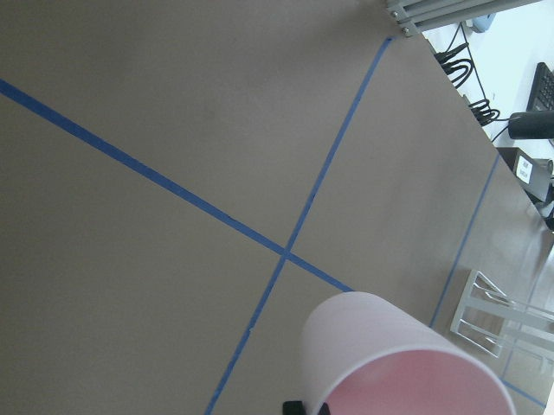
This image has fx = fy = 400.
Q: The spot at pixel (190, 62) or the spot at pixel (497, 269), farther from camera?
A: spot at pixel (497, 269)
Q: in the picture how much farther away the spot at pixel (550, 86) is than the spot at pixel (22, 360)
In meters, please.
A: 0.959
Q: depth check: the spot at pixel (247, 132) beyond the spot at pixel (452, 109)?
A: No
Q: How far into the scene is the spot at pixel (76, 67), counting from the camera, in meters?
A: 0.346
